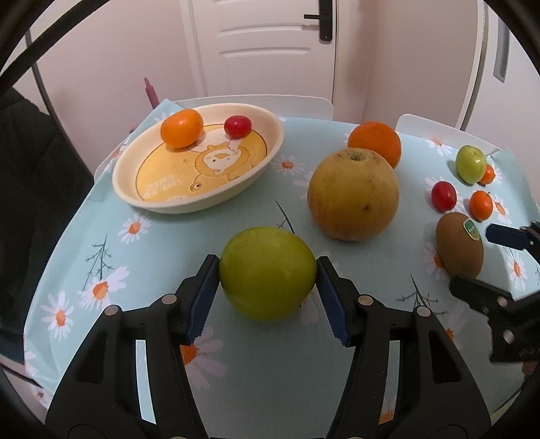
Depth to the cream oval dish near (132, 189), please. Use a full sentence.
Relative to the camera, the cream oval dish near (132, 189) sits at a depth of 19.1 cm.
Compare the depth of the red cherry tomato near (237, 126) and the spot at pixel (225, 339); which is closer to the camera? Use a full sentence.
Of the red cherry tomato near (237, 126) and the spot at pixel (225, 339), nearest the camera position is the spot at pixel (225, 339).
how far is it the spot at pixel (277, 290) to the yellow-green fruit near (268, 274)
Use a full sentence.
The spot at pixel (277, 290) and the yellow-green fruit near (268, 274) are 0.9 cm apart.
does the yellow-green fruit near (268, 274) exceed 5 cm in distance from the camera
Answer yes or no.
yes
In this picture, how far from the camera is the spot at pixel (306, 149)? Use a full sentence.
In this image, the depth of the spot at pixel (306, 149) is roughly 23.9 cm.
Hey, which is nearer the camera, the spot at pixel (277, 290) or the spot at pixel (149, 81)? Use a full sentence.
The spot at pixel (277, 290) and the spot at pixel (149, 81) differ in depth, and the closer of them is the spot at pixel (277, 290).
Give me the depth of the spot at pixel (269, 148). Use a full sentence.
The depth of the spot at pixel (269, 148) is 22.1 cm.
